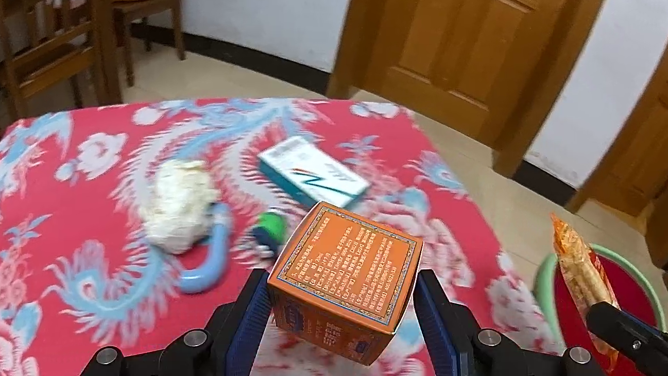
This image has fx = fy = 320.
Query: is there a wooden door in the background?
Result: Yes, there is
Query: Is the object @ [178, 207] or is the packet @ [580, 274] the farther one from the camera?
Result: The object @ [178, 207].
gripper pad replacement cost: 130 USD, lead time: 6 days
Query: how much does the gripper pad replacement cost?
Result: The gripper pad replacement costs 130 USD.
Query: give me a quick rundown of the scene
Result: A black gripper is holding an orange printed box over a table with a red floral cloth. On the table there's also a white and teal carton, a lumpy off-white item with a blue curved handle, and a small green and dark item. Wooden doors and chairs are in the background, and a second gripper at the right holds a crinkly orange wrapper over a green-rimmed bin.
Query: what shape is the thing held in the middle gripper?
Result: Boxy, roughly a cube
